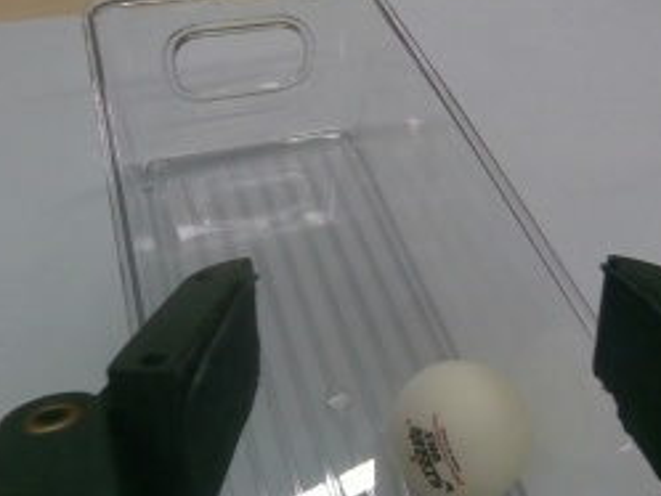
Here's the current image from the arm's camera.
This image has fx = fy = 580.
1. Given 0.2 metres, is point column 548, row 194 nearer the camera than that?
No.
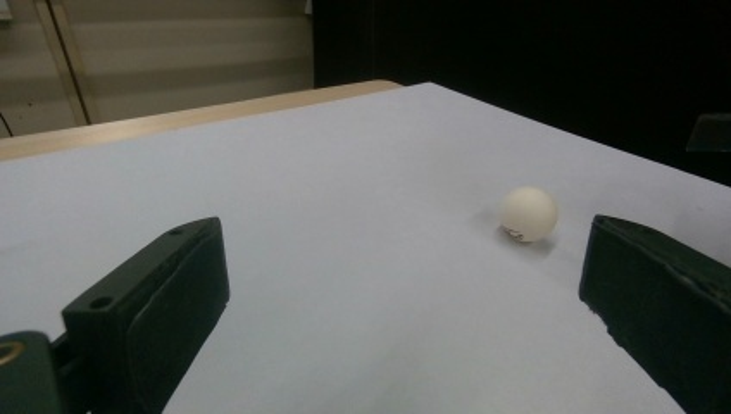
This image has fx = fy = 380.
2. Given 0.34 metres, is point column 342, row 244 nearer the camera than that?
Yes.
